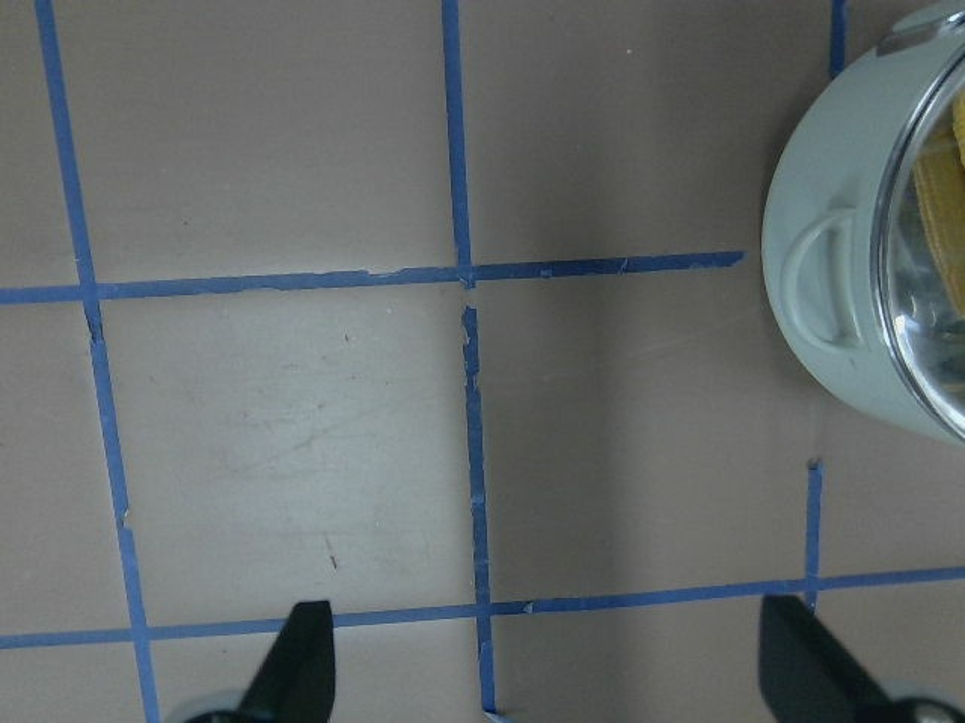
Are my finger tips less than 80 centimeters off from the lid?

Yes.

